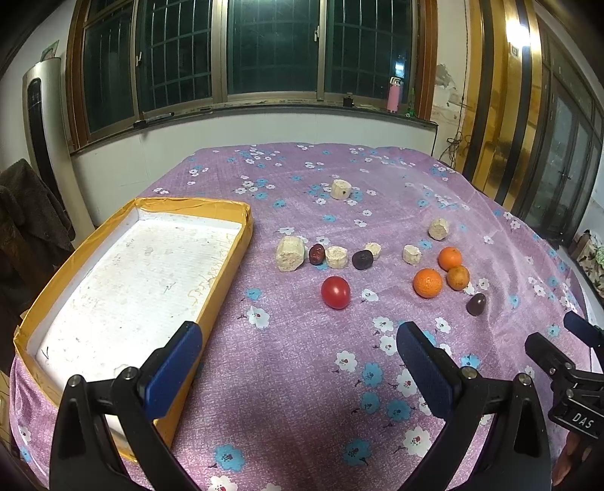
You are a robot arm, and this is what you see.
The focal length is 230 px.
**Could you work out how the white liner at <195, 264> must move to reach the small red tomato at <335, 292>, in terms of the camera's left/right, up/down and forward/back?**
Right by 15.8 centimetres, down by 2.3 centimetres, back by 4.9 centimetres.

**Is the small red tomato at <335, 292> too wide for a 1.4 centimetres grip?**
Yes.

